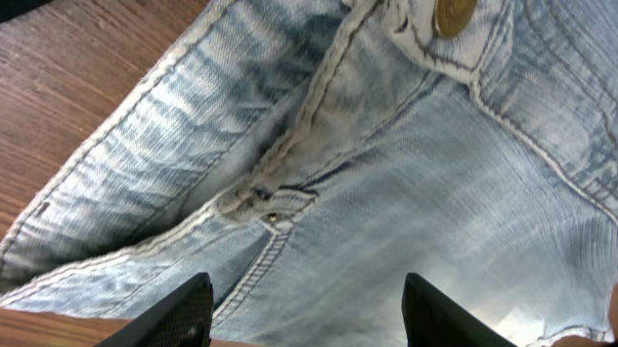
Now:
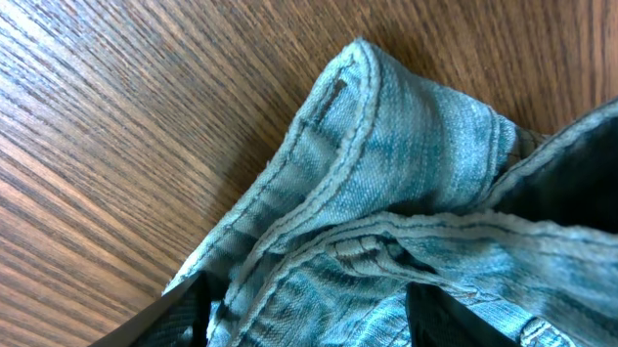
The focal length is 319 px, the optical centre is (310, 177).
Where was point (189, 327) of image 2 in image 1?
on the gripper
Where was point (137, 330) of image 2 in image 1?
on the gripper
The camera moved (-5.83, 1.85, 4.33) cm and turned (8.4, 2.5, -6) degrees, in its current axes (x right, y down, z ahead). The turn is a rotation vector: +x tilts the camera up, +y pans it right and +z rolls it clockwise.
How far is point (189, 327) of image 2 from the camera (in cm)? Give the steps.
In image 1: it moves with the camera, so can't triangulate
Depth by eye ≈ 8.0 cm
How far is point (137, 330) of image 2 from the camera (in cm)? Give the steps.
In image 1: it moves with the camera, so can't triangulate
Depth by eye ≈ 6.1 cm
